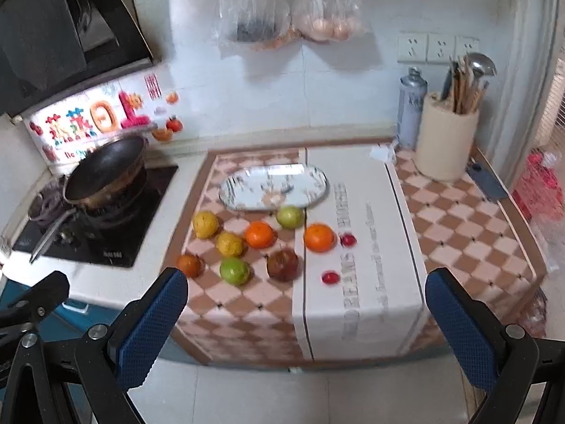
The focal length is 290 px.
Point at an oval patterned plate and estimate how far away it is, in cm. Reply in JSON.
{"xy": [274, 187], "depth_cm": 74.4}
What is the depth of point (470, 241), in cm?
56.0
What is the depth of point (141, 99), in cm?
78.4
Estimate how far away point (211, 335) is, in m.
0.548
